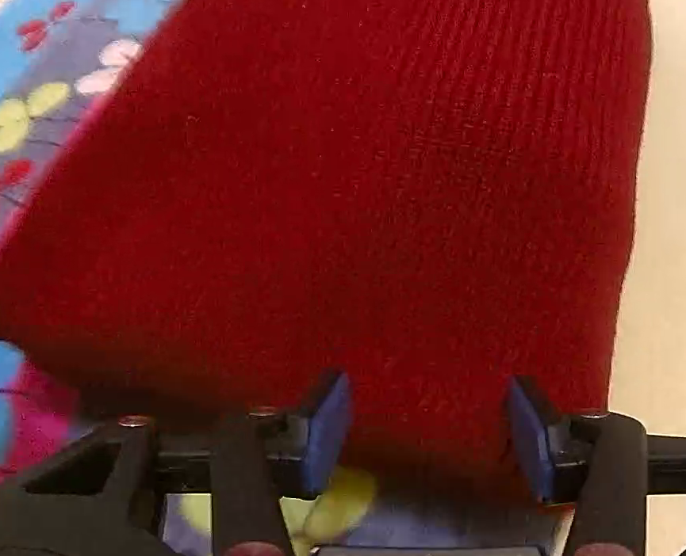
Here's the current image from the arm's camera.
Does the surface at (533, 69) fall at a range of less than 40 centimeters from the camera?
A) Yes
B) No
A) Yes

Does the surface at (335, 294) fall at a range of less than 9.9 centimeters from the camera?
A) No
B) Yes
A) No

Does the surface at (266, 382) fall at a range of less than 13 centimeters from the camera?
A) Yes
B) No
B) No

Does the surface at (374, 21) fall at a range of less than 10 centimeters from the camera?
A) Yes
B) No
B) No

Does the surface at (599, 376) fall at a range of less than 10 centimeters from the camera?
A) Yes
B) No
B) No

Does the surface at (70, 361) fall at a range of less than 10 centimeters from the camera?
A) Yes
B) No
B) No

